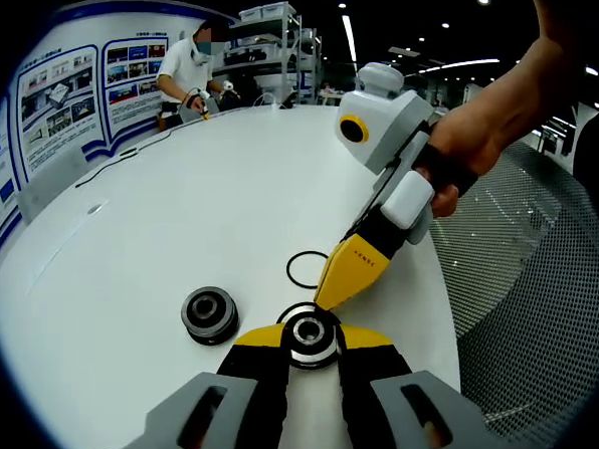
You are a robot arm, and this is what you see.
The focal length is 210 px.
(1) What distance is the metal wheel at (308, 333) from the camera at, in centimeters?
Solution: 12.8 cm
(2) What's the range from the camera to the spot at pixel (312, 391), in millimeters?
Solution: 103 mm
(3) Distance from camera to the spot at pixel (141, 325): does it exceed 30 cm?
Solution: no
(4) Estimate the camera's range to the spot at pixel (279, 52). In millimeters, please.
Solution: 1835 mm
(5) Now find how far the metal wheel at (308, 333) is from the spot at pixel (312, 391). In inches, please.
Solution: 1.6 in
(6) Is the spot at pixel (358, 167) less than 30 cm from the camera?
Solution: no
